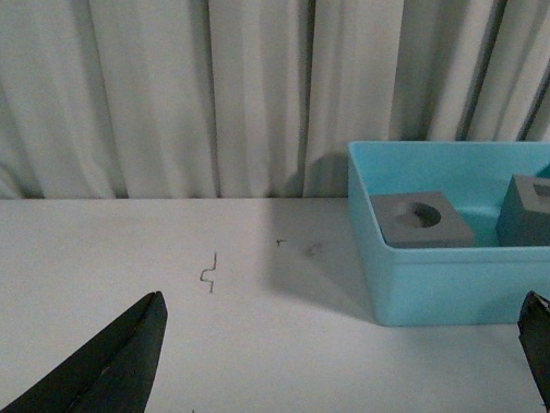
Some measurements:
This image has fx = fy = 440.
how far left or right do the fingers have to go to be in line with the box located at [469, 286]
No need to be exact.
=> Right: 6 inches.
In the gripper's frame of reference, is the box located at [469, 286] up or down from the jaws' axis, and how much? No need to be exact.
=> Down: 8 inches.
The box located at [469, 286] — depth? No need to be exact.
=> 16 inches.
